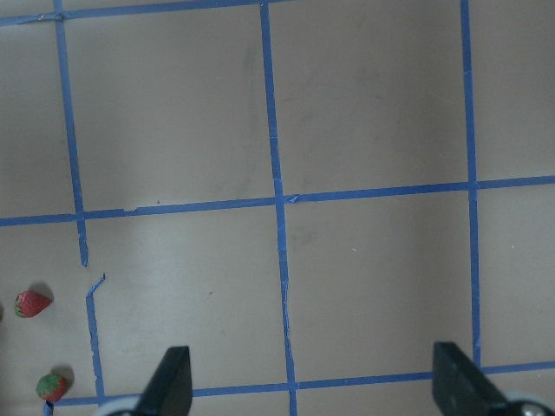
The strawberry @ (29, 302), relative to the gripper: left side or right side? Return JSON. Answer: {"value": "left"}
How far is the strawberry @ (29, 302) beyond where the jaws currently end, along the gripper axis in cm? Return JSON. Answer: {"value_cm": 30.4}
